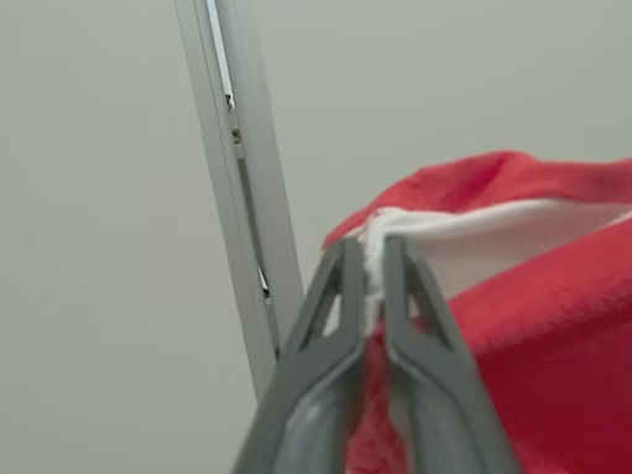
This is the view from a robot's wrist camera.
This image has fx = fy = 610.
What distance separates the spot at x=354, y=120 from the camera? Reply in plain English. The spot at x=354, y=120 sits about 67.8 cm away.
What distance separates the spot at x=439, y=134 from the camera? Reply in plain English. The spot at x=439, y=134 sits about 71.4 cm away.
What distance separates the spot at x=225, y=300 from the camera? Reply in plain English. The spot at x=225, y=300 sits about 66.5 cm away.
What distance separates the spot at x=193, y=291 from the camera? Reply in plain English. The spot at x=193, y=291 sits about 65.2 cm away.
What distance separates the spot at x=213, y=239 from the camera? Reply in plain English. The spot at x=213, y=239 sits about 65.3 cm away.
